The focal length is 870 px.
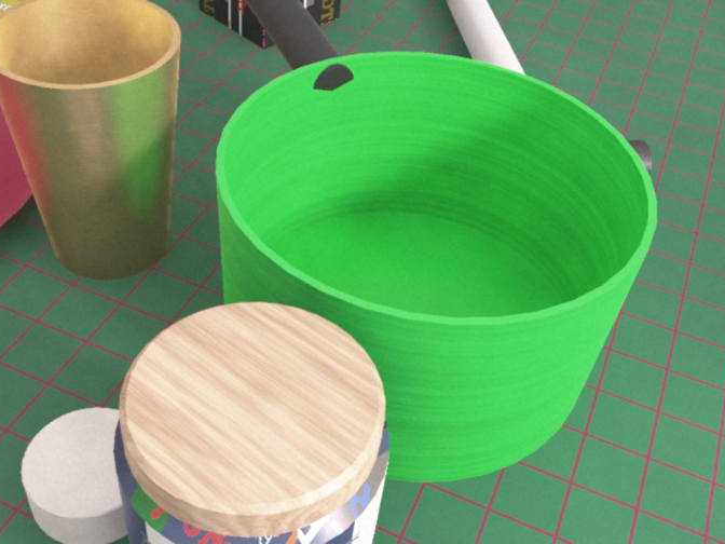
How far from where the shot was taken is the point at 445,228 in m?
0.453

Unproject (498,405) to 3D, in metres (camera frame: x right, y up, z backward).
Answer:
(0.049, -0.048, -0.316)

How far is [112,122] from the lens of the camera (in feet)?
1.119

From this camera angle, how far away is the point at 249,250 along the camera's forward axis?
303 mm

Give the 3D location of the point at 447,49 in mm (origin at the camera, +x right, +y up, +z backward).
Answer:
(58, 152, -596)

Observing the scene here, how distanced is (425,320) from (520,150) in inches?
6.40

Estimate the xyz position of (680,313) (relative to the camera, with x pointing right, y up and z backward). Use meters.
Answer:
(0.155, -0.020, -0.429)

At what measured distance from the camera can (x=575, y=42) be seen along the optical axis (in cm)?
61.9

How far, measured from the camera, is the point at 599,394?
0.387m

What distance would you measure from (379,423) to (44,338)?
0.199 m

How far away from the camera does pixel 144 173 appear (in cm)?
37.1

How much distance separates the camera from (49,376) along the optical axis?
0.366 m

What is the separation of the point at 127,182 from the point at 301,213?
9.7 centimetres

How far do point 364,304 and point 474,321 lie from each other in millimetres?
36

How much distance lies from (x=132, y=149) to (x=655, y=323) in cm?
25.6

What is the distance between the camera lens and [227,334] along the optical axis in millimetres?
263

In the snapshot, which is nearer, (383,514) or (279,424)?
(279,424)

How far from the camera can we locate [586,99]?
565mm

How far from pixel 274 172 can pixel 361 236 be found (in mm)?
65
